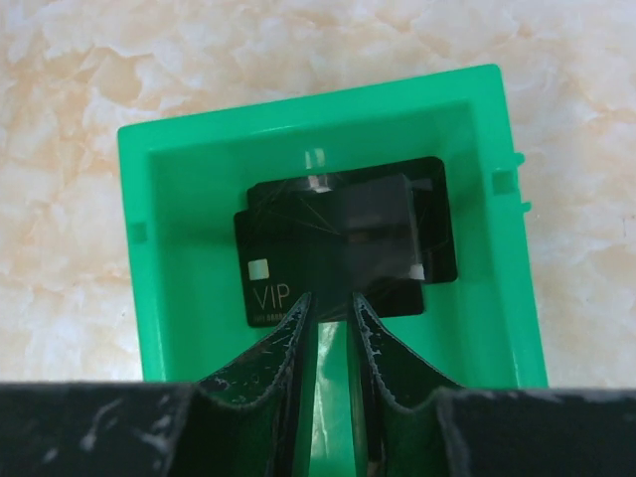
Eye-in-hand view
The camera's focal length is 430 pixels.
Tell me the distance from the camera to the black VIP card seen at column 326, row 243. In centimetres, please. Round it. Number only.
17
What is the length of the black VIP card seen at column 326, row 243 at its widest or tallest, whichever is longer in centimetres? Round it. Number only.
7
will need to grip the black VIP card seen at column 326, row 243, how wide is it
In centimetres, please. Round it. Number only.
5
